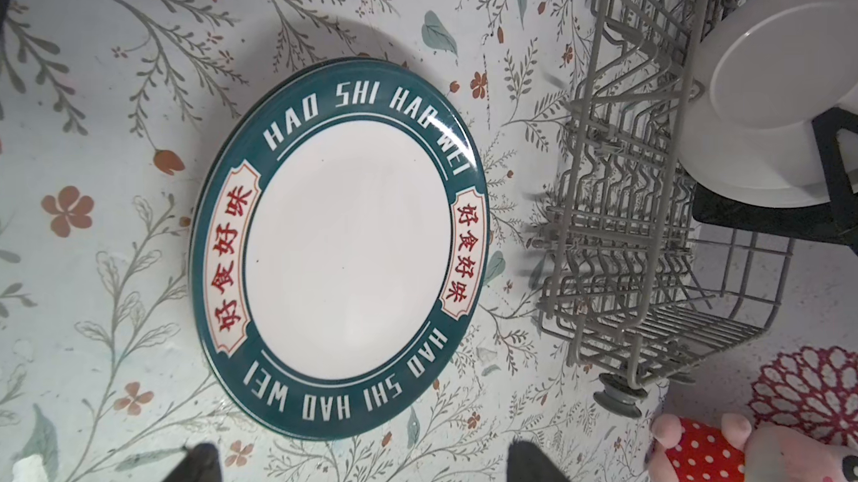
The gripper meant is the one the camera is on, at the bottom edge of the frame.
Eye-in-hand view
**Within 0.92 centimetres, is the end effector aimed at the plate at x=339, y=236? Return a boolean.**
false

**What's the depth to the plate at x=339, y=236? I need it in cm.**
21.3 centimetres or so.

